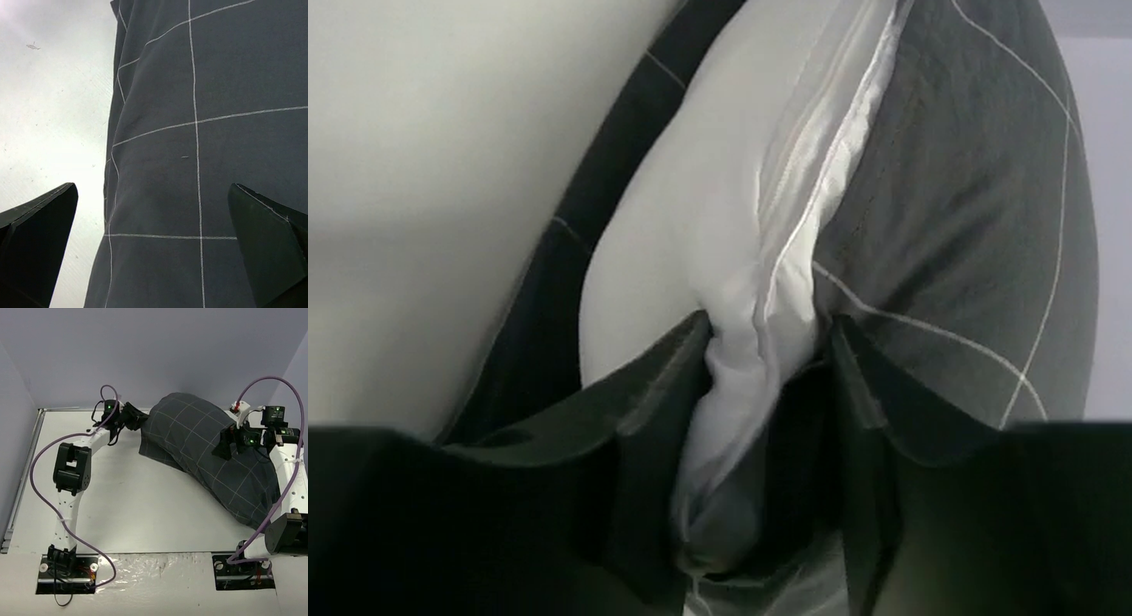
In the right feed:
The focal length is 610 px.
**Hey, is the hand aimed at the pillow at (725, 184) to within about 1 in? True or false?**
false

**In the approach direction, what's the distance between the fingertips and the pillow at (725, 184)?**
0.5 in

